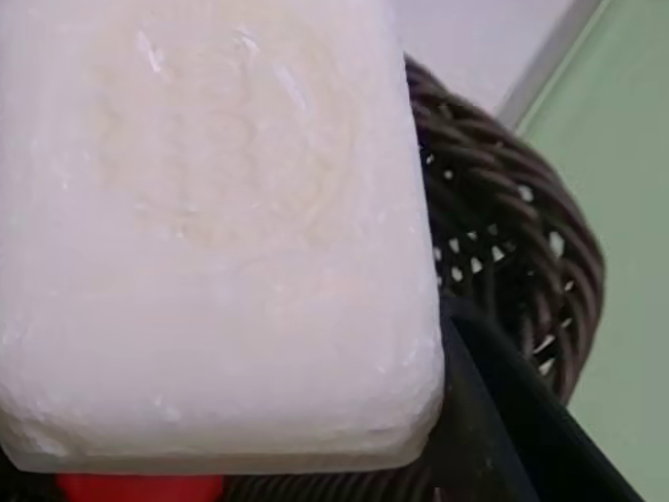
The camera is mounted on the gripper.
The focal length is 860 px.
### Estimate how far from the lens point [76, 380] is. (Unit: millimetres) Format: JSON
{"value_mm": 101}

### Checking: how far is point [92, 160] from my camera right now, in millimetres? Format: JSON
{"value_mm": 112}

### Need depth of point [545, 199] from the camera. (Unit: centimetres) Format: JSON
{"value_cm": 19.4}

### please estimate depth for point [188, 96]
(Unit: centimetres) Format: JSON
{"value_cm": 11.9}

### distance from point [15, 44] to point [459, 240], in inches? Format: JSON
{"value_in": 4.5}

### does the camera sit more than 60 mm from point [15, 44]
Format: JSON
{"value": true}

